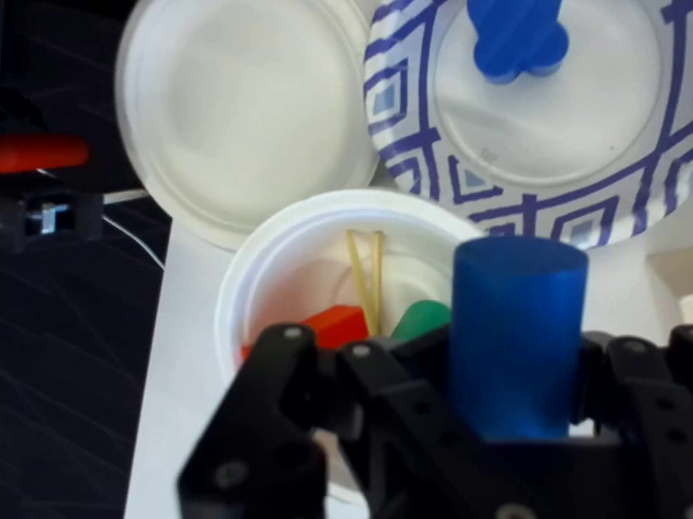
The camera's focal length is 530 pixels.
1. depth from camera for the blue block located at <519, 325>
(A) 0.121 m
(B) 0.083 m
(A) 0.121 m
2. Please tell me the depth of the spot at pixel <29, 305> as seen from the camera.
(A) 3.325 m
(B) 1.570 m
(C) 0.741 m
(B) 1.570 m
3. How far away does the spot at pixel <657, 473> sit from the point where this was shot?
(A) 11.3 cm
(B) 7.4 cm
(B) 7.4 cm
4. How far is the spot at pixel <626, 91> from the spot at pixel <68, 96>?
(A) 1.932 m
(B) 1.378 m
(B) 1.378 m
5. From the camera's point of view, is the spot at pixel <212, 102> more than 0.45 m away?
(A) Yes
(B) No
(B) No
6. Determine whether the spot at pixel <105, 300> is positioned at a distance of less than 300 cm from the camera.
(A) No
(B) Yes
(B) Yes
